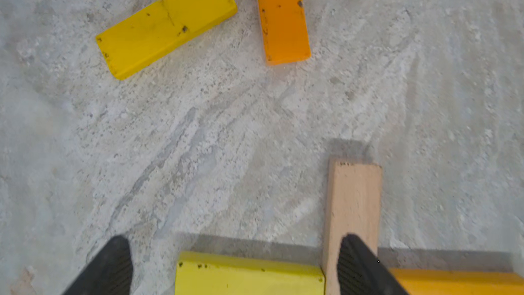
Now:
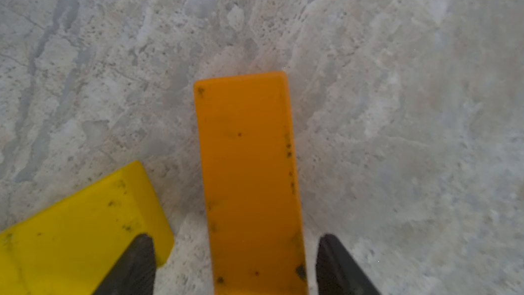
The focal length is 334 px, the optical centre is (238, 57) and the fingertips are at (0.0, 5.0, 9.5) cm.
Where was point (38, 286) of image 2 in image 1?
[177, 20]
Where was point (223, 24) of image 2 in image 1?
out of view
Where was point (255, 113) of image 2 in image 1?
out of view
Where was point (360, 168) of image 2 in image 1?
out of view
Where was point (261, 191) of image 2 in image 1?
out of view
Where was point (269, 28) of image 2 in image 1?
out of view
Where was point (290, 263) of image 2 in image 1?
[294, 0]
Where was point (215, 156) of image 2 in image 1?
out of view
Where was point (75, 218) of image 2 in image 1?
out of view
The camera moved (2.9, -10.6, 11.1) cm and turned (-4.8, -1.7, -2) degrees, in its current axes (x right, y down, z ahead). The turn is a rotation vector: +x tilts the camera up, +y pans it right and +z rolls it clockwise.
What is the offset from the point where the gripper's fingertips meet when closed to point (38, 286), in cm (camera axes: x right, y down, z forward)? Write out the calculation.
Match in image 1: (177, 20)
Lens distortion: small
Without the rotation = (177, 20) rotated by (4.8, 1.7, 2) degrees = (188, -10)
Parallax in y = -10 - 286 = -296 px
Pixels from centre = -10 - 57 = -67 px
Depth = (focal length * move down - pixels from centre * move ahead) / parallax = (334 * (-10.6) - (-67) * 11.1) / (-296) = (-3540.4 - (-743.7)) / (-296) = -2796.7 / (-296) = 9.4 cm
Right of the camera ~ -5.7 cm
Down from the camera ~ 6.1 cm
From the fingertips = (right, down, depth) - fingertips = (-5.7, 6.1, 9.4) - (0.0, 5.0, 9.5) = (-5.7, 1.1, -0.1) cm
Is that point where the fingertips would close? no
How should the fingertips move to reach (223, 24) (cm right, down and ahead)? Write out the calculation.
Match in image 1: out of view, so can't triangulate
Depth ~ 11.3 cm
Right of the camera = (x - centre x) * depth / focal length = (223 - 238) * 11.3 / 334 = -0.5 cm
Down from the camera = (y - centre y) * depth / focal length = (24 - 57) * 11.3 / 334 = -1.1 cm
From the fingertips = (right, down, depth) - fingertips = (-0.5, -1.1, 11.3) - (0.0, 5.0, 9.5) = (-0.5, -6.1, 1.8) cm
Is that point where the fingertips would close? no
